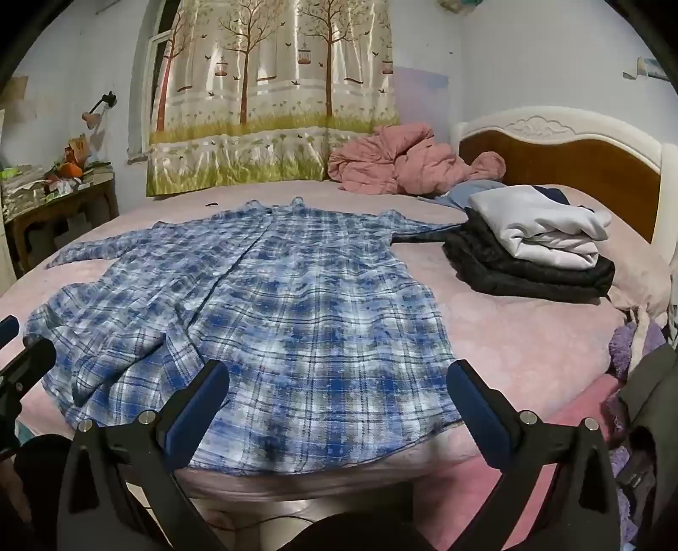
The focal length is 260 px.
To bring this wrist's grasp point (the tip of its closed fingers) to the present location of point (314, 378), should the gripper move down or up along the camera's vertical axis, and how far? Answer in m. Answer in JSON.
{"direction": "down", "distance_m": 0.037}

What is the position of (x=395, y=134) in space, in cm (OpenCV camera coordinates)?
(28.1, -72.6, 107.4)

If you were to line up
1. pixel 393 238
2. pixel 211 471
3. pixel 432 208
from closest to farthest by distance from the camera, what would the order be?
pixel 211 471 < pixel 393 238 < pixel 432 208

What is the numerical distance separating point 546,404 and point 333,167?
139.6 centimetres

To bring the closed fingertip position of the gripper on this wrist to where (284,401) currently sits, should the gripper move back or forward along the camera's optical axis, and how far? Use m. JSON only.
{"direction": "forward", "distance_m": 0.052}

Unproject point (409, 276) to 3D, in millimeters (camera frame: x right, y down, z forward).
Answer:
(95, -13, 333)

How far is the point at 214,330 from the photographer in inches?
9.22

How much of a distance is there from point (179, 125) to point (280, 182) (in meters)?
0.743

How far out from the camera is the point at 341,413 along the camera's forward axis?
172mm

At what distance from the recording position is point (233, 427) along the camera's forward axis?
159 mm

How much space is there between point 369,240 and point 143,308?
40.0cm

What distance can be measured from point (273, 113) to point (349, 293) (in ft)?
4.534

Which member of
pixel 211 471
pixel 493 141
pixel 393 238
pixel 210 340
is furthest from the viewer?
pixel 493 141

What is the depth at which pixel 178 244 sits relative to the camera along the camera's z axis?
501 millimetres

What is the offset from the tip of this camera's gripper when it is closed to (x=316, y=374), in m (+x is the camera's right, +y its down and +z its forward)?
(-0.018, 0.035, 0.073)

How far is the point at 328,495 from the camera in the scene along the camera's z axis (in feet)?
0.498

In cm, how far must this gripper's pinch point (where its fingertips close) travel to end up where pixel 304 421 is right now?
7.6

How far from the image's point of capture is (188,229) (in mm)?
619

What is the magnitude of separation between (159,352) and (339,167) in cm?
130.7

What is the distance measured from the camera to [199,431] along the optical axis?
0.242 feet

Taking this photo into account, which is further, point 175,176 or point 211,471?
point 175,176

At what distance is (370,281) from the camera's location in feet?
1.085

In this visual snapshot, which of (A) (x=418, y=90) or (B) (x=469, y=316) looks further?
(A) (x=418, y=90)

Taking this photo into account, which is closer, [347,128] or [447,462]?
[447,462]

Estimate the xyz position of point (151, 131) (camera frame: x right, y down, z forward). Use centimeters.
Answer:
(-111.4, -93.1, 105.8)

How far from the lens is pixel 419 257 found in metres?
0.434

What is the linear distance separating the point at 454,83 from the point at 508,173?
856 mm
